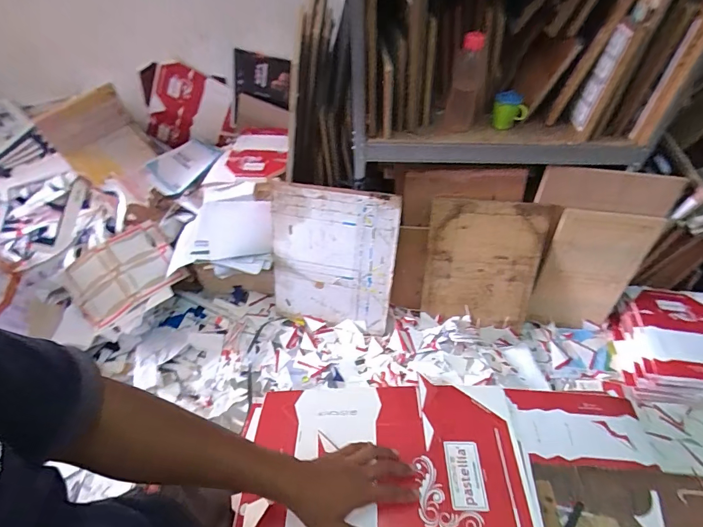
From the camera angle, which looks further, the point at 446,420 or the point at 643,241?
the point at 643,241

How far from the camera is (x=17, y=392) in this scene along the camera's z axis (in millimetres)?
319

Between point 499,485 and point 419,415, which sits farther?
point 419,415

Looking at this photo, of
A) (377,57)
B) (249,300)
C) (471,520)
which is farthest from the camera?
(249,300)

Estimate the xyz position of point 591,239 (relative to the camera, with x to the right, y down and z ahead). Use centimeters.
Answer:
(85.6, -8.5, 139.3)

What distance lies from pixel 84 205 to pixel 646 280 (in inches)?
96.61

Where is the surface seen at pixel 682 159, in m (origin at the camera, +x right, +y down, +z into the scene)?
(1.163, -0.365, 1.372)

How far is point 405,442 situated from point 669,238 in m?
1.388

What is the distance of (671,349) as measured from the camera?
1.408 meters

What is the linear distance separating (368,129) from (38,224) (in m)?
1.559

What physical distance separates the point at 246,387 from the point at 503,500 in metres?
1.147

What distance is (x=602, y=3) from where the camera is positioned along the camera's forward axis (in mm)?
1049

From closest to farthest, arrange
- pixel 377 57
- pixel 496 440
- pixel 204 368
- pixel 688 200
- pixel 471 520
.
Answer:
pixel 471 520, pixel 496 440, pixel 377 57, pixel 688 200, pixel 204 368

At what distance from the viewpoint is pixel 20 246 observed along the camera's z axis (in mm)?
1700

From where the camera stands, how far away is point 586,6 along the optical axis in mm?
1060

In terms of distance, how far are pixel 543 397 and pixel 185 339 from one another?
1357mm

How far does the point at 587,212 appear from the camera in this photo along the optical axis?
53.15 inches

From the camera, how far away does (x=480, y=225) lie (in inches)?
54.99

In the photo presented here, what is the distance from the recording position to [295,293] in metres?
1.675

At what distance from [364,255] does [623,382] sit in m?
1.078

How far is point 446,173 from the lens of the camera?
1.326 meters

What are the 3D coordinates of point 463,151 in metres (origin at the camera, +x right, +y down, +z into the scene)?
(0.361, -0.360, 1.255)

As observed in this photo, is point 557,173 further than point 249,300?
No
